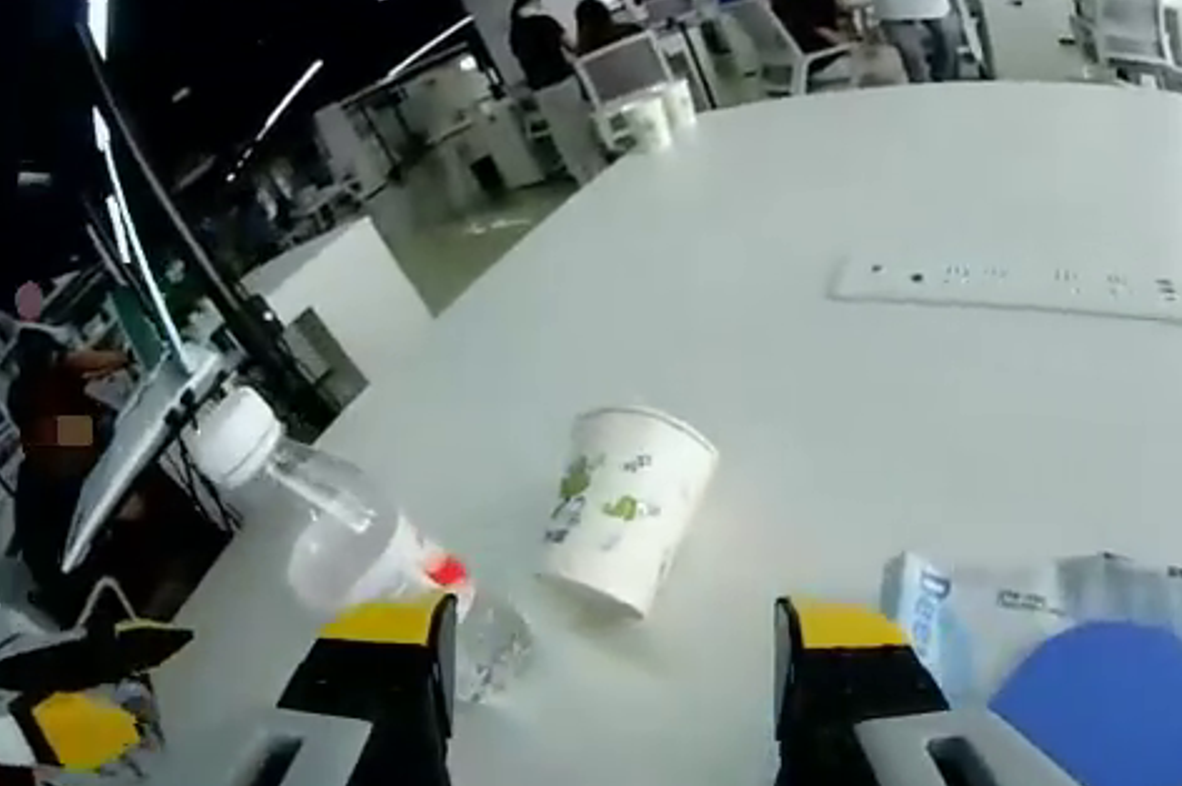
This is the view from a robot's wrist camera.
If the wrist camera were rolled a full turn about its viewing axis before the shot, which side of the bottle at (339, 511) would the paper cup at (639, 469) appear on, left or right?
right
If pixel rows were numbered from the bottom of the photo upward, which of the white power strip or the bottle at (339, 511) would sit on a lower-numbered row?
the bottle
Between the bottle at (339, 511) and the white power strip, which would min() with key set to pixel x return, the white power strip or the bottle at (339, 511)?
the bottle
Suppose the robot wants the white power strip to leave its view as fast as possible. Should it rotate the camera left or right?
left
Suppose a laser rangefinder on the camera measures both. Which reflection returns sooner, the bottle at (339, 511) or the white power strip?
the bottle
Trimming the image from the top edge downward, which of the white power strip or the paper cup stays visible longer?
the paper cup
